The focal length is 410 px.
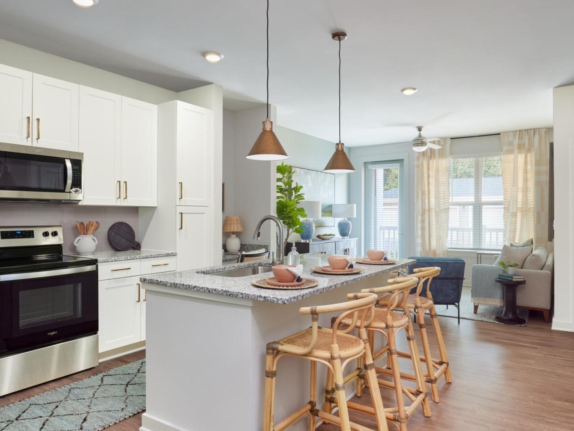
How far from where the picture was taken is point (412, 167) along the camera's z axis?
789cm

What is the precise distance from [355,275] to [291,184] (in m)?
3.82

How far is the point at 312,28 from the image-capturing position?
311 cm

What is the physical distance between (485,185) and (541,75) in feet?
11.2

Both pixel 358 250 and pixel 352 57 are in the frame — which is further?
pixel 358 250

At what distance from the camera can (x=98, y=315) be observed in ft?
11.0

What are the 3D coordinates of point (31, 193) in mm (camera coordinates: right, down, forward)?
(-1959, -169, 3164)

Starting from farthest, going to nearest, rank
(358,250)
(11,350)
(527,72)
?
1. (358,250)
2. (527,72)
3. (11,350)

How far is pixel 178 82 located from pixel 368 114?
8.61 feet

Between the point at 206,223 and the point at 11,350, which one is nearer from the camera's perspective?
the point at 11,350

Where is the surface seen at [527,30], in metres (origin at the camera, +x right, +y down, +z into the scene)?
(1.88, -1.44, 3.15)

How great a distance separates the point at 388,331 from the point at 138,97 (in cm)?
345

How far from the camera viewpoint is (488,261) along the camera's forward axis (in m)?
7.14

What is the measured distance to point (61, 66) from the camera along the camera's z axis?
3645 mm

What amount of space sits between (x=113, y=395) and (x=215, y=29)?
2.77 meters

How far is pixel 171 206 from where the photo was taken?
4.04 metres

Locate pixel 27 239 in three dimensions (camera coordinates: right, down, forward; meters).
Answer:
(-2.08, 0.19, 3.31)

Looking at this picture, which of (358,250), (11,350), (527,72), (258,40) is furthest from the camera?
(358,250)

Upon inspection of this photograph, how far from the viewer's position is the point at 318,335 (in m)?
2.08

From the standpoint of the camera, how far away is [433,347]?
3877mm

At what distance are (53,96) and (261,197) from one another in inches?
101

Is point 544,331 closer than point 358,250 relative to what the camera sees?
Yes

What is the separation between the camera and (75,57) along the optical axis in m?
3.70
